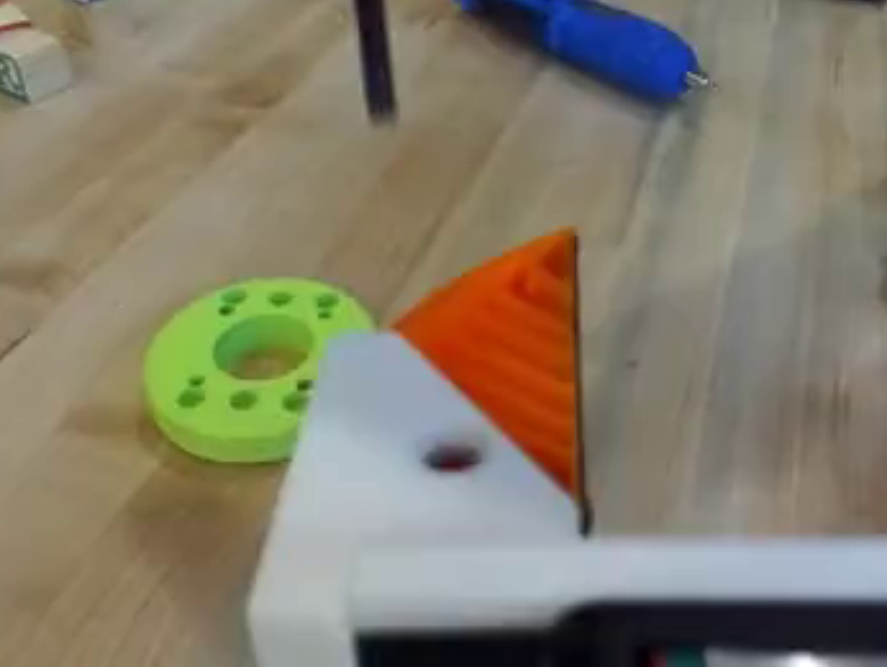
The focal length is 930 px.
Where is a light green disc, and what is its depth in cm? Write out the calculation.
Location: (234, 355)
Edges: (186, 450), (297, 280)
Size in the image = √((297 − 186)² + (450 − 280)²) = 203 px
Real size ≈ 8.5 cm
Distance = focal length × real size / size in the image = 930 × 8.5 / 203 = 38.9 cm
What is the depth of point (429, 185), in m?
0.504
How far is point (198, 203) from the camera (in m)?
0.475
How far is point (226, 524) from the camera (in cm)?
32.6
